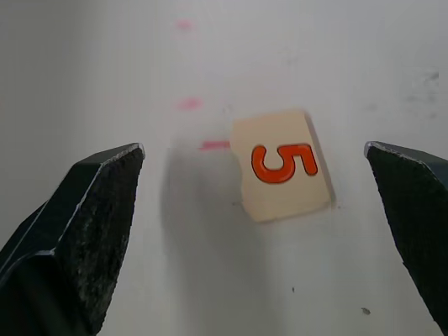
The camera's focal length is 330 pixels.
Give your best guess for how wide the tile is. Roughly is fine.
1 inch.
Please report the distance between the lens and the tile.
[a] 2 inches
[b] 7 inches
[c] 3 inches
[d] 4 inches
[d]
